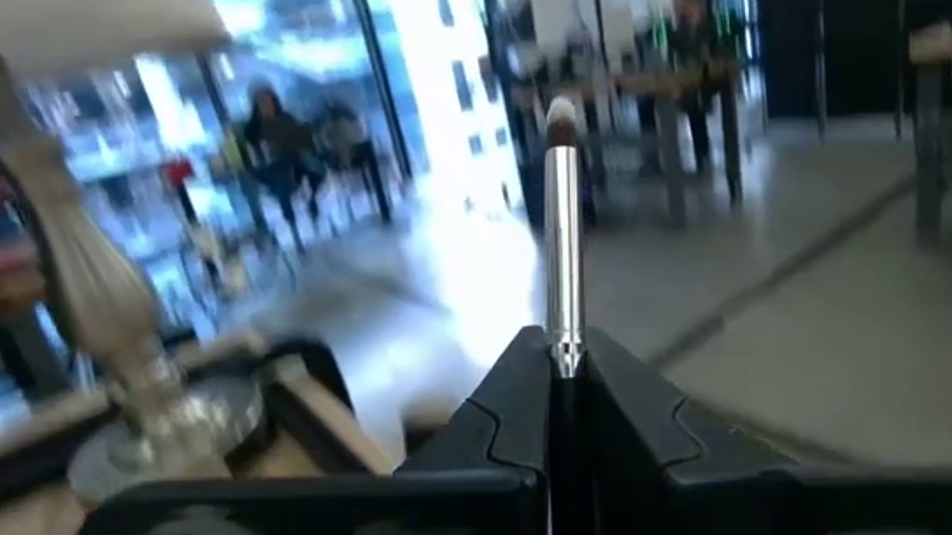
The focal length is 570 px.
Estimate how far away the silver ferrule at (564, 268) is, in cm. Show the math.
Physical span ≈ 4.0 cm
Endpoints: (562, 148), (566, 377)
Span in the image = √((566 - 562)² + (377 - 148)²) = 229 px
Distance from the camera = focal length × physical span / span in the image = 570 × 4.0 / 229 = 10.0 cm
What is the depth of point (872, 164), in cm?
352.7
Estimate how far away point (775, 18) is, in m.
4.373
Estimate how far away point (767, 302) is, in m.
2.192
